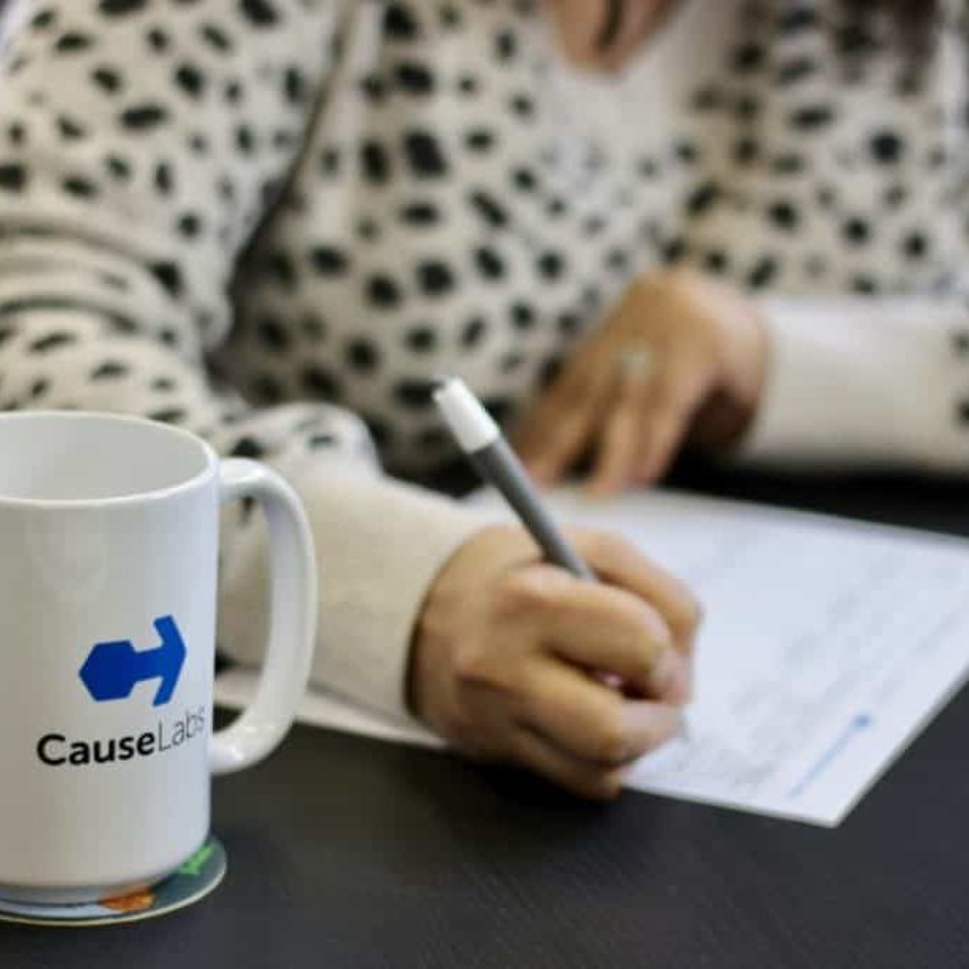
Query: Distance of the gray pen barrel located at (527,504) relative to the causelabs logo located at (119,685) in inches? Answer in JSON.
Result: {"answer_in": 6}
Query: Can u tell how long the causelabs logo located at (119,685) is
Measure in inches. Answer in JSON.
Result: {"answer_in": 2}
Query: who is bigger, the pen located at (511,483) or the mug handle? Answer in JSON.
Result: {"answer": "pen"}
Query: Check whether the width of the pen located at (511,483) is under 0.91 inches. Answer in JSON.
Result: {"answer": true}
